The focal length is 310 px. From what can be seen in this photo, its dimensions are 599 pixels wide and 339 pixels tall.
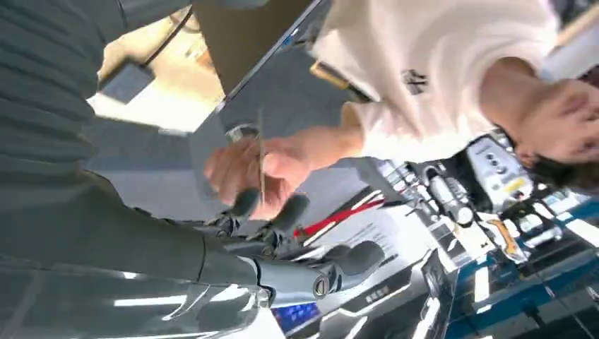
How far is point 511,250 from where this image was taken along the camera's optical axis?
65.98 inches

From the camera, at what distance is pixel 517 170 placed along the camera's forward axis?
1714 millimetres

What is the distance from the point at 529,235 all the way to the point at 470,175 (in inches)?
17.63

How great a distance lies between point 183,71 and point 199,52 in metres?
0.04

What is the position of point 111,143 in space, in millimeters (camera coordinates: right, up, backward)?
(-989, 151, -1596)

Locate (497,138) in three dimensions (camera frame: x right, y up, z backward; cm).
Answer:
(119.4, 19.9, -183.1)

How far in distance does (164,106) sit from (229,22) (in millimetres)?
344

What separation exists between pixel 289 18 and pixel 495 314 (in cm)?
408.1

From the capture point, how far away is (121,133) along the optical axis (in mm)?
1572

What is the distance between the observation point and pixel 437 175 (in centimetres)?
181.2

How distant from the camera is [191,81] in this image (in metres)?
0.55

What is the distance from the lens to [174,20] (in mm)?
432

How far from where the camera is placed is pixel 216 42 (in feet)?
0.89

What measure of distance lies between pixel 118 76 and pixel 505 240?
1971 millimetres

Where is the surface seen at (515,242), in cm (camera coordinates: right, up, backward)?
(119.7, -39.5, -168.2)

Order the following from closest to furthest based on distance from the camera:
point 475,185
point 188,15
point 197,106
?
point 188,15 < point 197,106 < point 475,185

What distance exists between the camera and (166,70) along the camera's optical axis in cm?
49.5

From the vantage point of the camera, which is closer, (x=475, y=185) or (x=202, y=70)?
(x=202, y=70)

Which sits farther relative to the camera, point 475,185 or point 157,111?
point 475,185

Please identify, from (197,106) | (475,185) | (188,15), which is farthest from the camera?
(475,185)

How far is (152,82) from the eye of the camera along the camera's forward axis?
0.50m

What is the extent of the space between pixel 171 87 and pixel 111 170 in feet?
4.97
